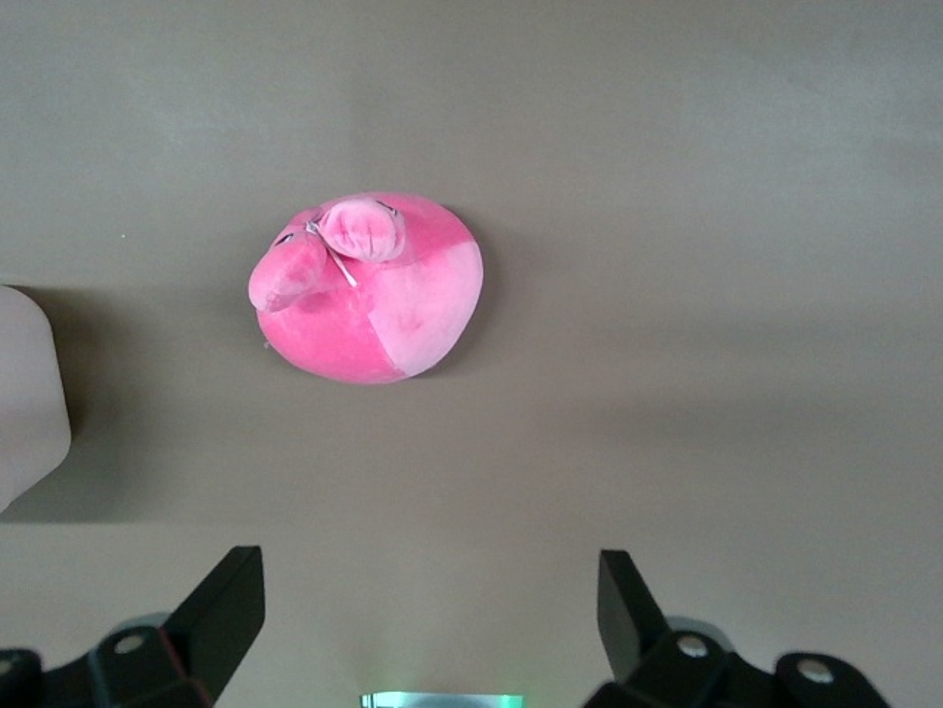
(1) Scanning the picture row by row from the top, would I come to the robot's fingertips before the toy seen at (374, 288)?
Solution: no
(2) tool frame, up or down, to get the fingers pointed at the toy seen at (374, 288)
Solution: up
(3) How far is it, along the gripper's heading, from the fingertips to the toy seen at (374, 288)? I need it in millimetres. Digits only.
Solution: 249
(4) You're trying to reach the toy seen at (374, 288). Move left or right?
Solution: left
